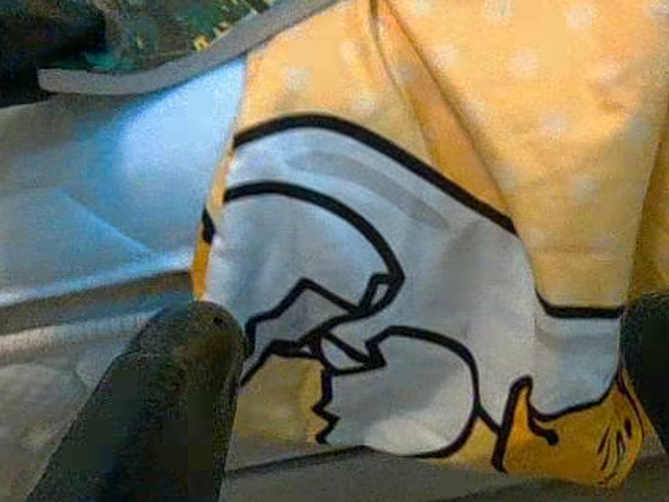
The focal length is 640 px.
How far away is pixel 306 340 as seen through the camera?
12.53 inches

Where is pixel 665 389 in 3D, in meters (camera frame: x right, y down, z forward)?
(0.048, 0.020, 0.086)

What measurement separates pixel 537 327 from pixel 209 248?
153 mm

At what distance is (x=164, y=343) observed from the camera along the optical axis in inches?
3.30

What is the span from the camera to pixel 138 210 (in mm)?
301

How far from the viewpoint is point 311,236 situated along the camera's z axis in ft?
0.932

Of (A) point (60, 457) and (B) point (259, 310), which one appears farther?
(B) point (259, 310)

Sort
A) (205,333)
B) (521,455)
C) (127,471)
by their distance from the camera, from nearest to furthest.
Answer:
(127,471), (205,333), (521,455)

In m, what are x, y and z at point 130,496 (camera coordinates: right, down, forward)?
(-0.020, 0.024, 0.062)

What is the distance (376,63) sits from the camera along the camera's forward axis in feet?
0.872

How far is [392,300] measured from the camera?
0.301 meters

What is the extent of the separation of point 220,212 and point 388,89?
0.090 metres

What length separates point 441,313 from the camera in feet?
1.003

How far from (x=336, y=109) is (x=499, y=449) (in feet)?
0.624

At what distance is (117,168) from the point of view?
29.7 cm

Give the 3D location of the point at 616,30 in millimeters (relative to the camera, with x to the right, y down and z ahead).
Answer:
(109, -85, 239)

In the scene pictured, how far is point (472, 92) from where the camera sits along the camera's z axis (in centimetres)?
25.9

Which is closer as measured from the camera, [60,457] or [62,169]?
[60,457]

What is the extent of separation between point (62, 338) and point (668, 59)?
0.309 metres

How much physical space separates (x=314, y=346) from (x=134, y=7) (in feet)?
0.585

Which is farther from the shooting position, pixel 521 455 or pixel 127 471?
pixel 521 455

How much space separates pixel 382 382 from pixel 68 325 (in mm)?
163

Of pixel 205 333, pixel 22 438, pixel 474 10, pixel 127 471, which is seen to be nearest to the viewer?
pixel 127 471
